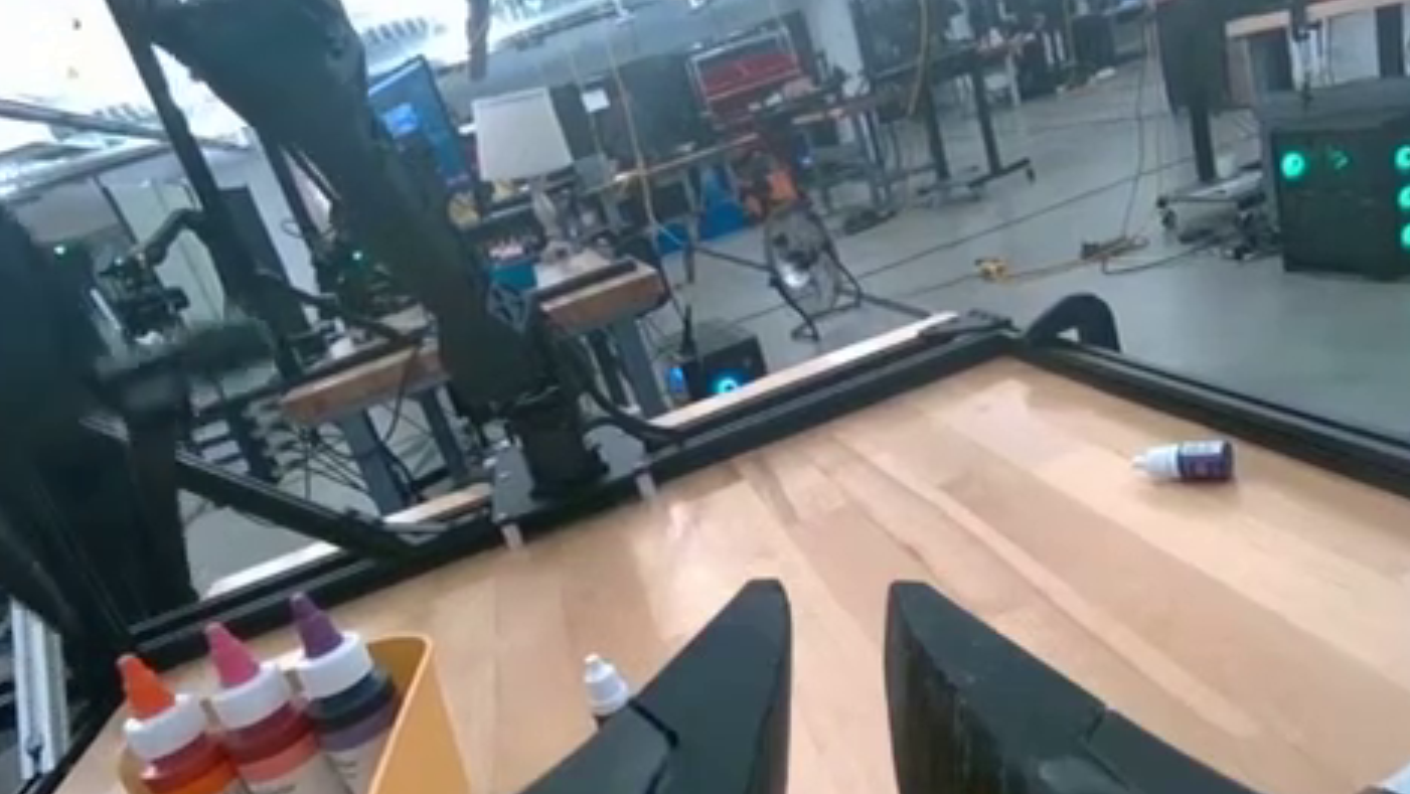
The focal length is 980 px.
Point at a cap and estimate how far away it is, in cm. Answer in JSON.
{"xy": [255, 692], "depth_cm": 37.3}
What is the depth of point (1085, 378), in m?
0.69
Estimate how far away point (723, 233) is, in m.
4.41
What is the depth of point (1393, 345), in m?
2.66
